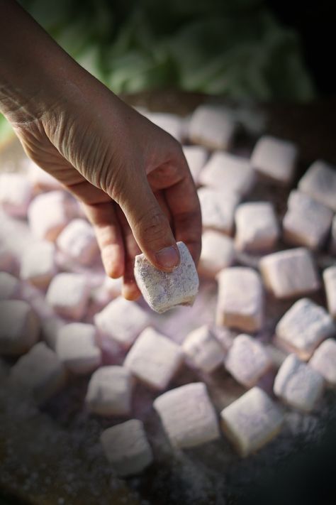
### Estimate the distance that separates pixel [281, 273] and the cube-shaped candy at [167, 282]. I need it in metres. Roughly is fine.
The distance is about 0.12 metres.

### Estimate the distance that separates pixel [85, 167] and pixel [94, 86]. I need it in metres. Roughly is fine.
The distance is about 0.05 metres.

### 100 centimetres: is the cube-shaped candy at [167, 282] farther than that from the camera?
No

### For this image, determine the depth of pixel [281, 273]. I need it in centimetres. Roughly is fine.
That's 57 centimetres.

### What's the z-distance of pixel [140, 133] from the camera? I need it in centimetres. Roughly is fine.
I'd say 50 centimetres.

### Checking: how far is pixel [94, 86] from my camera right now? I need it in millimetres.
Somewhere near 489 millimetres.

